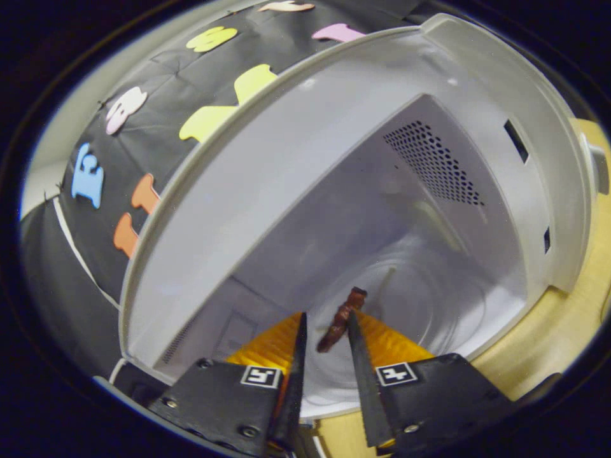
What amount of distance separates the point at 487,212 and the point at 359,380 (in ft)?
0.383

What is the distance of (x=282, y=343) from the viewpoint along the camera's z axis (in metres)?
0.098

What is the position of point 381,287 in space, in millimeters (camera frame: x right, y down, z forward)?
(99, 87, 245)

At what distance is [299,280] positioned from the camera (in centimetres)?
31.0

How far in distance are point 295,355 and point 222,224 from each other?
0.079m

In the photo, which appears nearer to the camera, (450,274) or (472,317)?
(472,317)

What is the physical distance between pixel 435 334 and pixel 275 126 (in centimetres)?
21.8

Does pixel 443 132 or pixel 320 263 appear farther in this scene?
pixel 320 263

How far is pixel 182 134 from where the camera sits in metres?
0.473

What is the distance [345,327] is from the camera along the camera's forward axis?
5.21 inches

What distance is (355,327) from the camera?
0.114 m

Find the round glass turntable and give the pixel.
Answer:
(429,298)

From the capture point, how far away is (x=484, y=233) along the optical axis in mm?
93

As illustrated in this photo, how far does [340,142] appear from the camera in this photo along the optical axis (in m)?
0.055

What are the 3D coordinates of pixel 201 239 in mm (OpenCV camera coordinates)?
(-36, 4, 64)

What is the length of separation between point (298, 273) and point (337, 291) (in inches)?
2.71

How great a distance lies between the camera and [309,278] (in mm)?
309

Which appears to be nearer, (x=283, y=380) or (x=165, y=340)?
(x=283, y=380)
